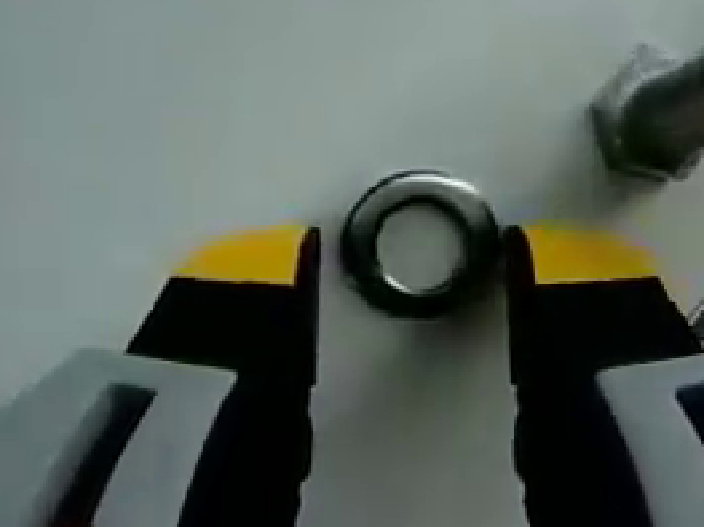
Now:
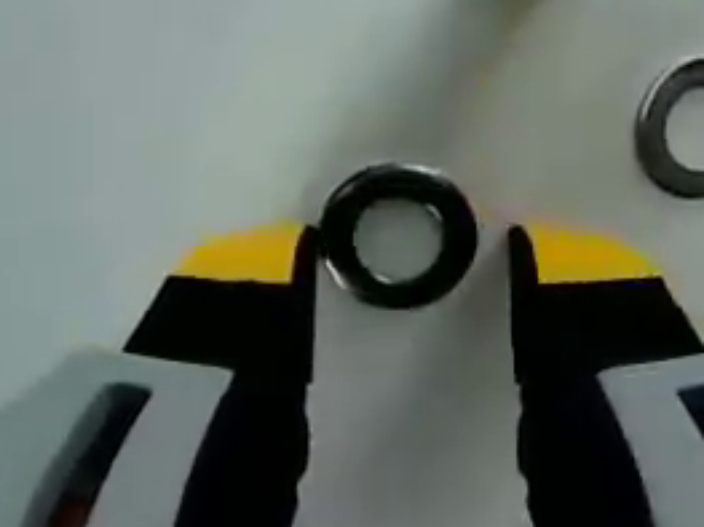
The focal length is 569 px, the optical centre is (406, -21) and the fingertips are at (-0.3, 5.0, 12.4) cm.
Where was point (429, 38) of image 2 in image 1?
[505, 168]
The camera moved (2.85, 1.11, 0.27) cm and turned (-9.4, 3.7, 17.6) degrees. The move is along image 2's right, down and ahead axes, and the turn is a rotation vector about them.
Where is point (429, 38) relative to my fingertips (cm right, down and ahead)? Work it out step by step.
In image 1: (505, 168)
Lens distortion: too large to triangulate
Depth ≈ 13.3 cm
Right of the camera = (x - centre x) · depth / focal length = (429 - 406) · 13.3 / 569 = 0.5 cm
Down from the camera = (y - centre y) · depth / focal length = (38 - (-21)) · 13.3 / 569 = 1.4 cm
Offset = (right, down, depth) - fingertips = (0.5, 1.4, 13.3) - (-0.3, 5.0, 12.4) = (0.8, -3.6, 0.9) cm
If I closed now, would that point be between the fingertips? no
